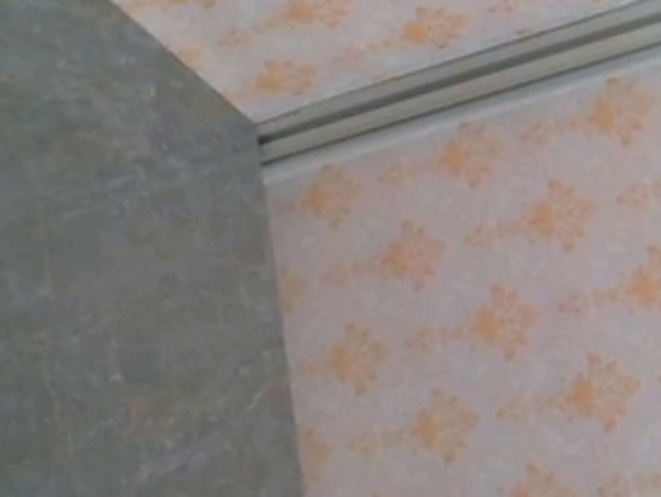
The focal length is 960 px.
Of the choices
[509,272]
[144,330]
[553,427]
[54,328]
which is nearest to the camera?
[54,328]

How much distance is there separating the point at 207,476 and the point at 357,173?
33.2cm

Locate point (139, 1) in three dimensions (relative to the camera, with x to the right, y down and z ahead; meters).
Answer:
(-0.123, -0.160, 0.653)

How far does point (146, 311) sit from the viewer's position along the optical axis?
0.559m

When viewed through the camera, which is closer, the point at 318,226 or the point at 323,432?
the point at 323,432

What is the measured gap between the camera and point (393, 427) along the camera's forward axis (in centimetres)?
74.1

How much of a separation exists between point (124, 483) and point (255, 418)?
167mm

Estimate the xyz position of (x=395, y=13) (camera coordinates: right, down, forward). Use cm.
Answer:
(5.0, -17.2, 71.7)

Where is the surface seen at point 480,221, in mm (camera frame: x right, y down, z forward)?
(121, -21, 762)

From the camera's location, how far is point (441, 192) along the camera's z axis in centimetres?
78.2

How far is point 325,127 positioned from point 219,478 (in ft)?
1.131

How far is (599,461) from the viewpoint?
670mm

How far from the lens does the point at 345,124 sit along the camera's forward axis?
81.4 centimetres

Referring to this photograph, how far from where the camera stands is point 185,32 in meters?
0.696

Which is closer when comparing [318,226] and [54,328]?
[54,328]

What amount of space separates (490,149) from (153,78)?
276 millimetres

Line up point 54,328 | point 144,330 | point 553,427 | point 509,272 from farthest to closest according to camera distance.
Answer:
point 509,272
point 553,427
point 144,330
point 54,328

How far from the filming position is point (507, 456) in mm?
698

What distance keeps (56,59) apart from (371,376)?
1.143 ft

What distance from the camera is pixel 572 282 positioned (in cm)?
71.6

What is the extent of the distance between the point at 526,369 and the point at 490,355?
0.031m

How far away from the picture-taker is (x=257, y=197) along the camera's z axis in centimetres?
76.1

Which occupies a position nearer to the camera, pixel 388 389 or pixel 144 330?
pixel 144 330
